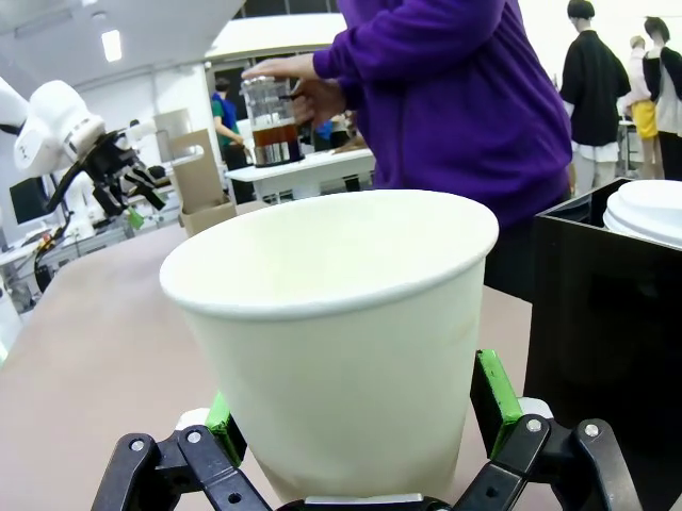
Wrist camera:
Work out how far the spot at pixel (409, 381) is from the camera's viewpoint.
Roughly 8 centimetres
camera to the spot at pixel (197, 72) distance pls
Roughly 555 centimetres
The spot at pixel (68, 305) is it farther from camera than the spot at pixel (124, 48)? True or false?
False
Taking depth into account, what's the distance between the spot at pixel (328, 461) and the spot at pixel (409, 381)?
Roughly 3 centimetres
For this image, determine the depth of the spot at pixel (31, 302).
Roughly 186 centimetres
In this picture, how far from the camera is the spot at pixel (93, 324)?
Roughly 48 centimetres
